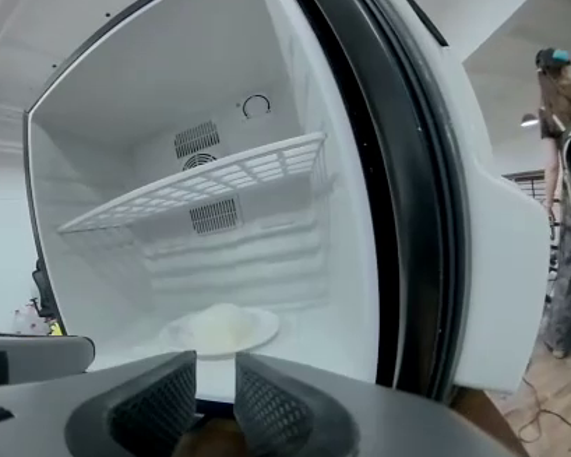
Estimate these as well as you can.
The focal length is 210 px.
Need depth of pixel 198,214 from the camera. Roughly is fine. 37 centimeters.
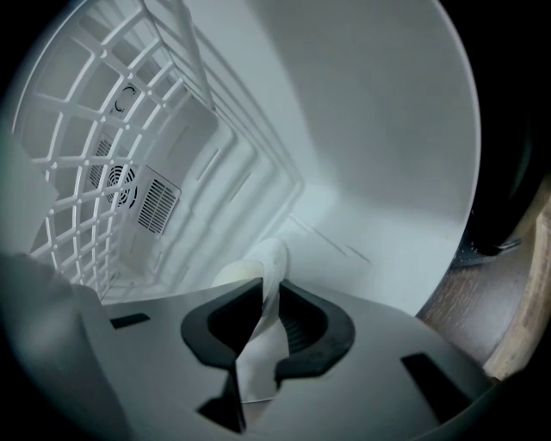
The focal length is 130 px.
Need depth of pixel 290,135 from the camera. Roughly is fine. 9 centimeters.
